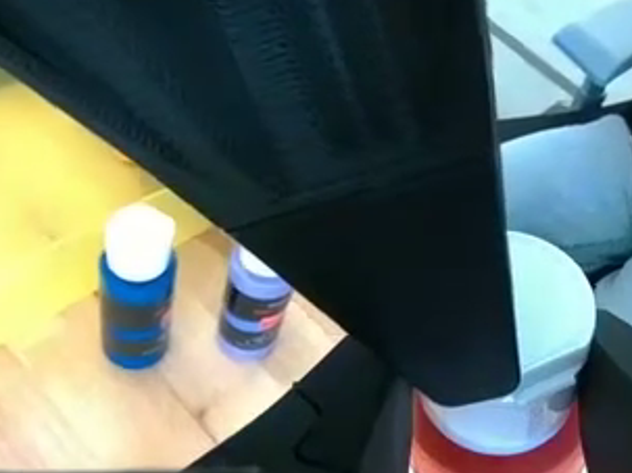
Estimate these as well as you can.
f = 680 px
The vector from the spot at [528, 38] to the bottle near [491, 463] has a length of 231.9cm.
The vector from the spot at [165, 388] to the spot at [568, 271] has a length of 31.0cm.
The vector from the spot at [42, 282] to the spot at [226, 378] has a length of 10.4cm.
